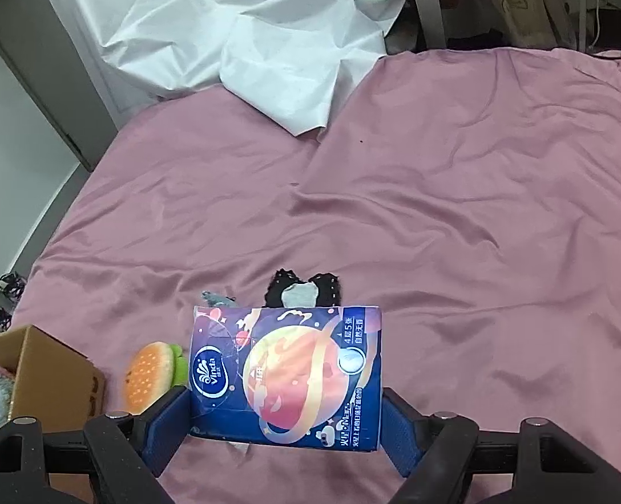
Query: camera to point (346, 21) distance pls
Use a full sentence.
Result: Seen from the camera, point (346, 21) lies at a depth of 57.7 cm.
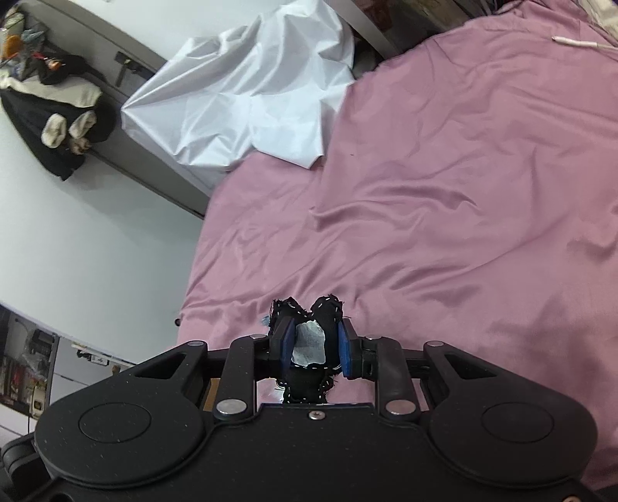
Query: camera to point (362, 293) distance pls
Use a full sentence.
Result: Seen from the camera, point (362, 293) lies at a depth of 24.8 cm.
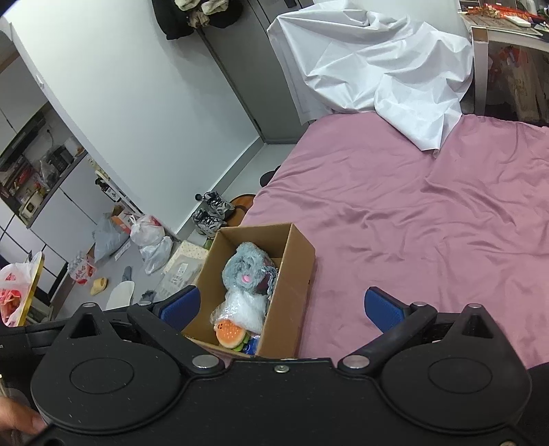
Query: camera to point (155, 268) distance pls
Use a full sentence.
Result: Seen from the camera, point (155, 268) lies at a depth of 132.4 cm.
